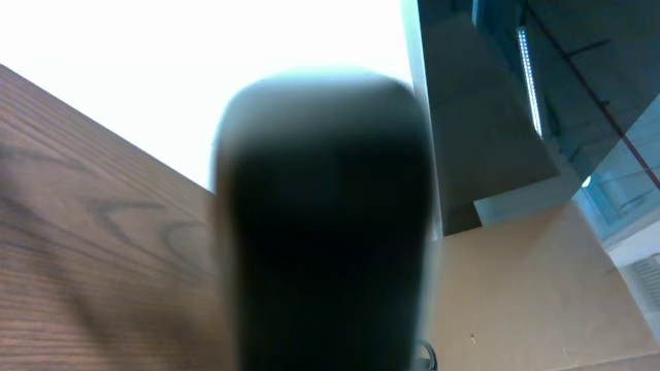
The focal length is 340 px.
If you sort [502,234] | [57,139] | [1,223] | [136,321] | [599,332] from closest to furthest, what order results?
[1,223], [57,139], [136,321], [599,332], [502,234]

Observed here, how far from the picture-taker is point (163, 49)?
12.51 inches

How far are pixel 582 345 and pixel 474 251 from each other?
1.102 ft

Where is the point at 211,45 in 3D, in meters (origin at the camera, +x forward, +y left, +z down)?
(0.325, 0.118, -0.137)

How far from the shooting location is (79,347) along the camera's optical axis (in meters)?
0.290

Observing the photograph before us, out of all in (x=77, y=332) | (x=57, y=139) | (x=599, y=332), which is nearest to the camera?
(x=77, y=332)

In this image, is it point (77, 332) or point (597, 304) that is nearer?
point (77, 332)

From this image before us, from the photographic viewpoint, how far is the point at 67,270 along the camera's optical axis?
0.300m

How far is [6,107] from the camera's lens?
0.293 metres

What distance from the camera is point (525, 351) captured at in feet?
2.864

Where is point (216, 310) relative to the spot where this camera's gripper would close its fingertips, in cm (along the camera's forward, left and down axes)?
(38.8, 16.8, 14.7)

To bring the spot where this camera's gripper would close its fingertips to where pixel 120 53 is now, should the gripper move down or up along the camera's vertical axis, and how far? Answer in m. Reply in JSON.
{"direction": "up", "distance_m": 0.158}

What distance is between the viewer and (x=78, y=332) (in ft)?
0.962

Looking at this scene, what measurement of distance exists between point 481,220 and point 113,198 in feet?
3.250

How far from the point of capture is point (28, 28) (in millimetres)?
276

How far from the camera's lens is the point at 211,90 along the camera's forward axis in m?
0.373

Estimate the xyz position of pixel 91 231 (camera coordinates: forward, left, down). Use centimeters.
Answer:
(33.3, 24.3, 4.5)

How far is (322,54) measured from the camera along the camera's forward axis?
1.230 feet

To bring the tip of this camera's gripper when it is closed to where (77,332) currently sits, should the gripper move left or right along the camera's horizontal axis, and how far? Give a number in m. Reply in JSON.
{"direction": "left", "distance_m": 0.224}

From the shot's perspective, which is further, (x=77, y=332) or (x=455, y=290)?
(x=455, y=290)

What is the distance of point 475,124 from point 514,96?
173 millimetres

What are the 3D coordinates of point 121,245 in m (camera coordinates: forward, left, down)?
(0.363, 0.231, 0.065)

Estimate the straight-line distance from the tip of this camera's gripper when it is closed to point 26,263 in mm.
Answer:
306

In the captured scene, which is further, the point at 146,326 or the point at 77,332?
the point at 146,326

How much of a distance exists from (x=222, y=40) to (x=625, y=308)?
108.5 centimetres

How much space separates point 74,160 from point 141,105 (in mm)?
87

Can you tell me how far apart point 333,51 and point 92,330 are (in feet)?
1.208
